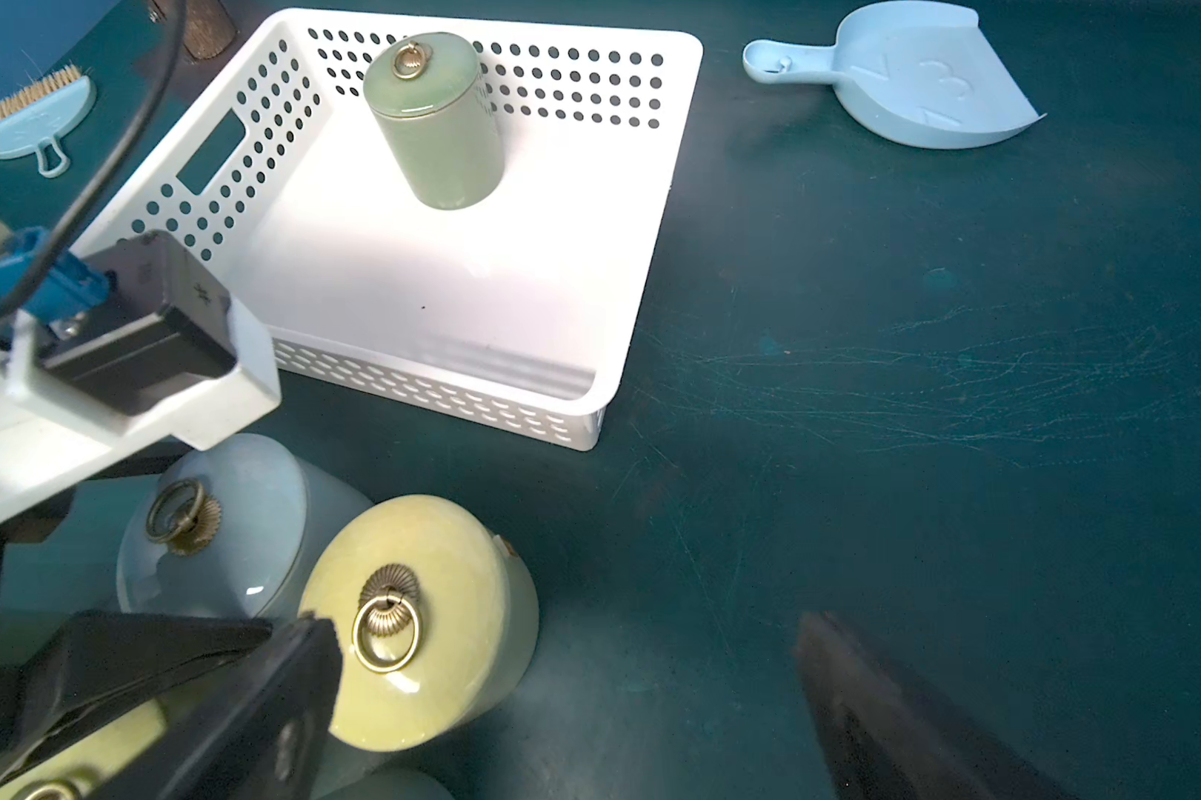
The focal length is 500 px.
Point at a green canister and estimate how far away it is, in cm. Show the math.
Location: (427, 102)
Edge pixels: (384, 136), (490, 107)
Size in pixels = √((490 - 384)² + (136 - 107)²) = 110 px
Physical size ≈ 7.5 cm
Distance = focal length × physical size / size in pixels = 500 × 7.5 / 110 = 34.1 cm
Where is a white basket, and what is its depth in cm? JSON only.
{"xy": [472, 312], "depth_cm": 35.3}
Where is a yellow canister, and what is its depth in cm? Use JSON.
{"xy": [422, 587], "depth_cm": 18.6}
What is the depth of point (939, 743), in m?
0.06
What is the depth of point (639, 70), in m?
0.35
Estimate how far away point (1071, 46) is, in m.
0.41
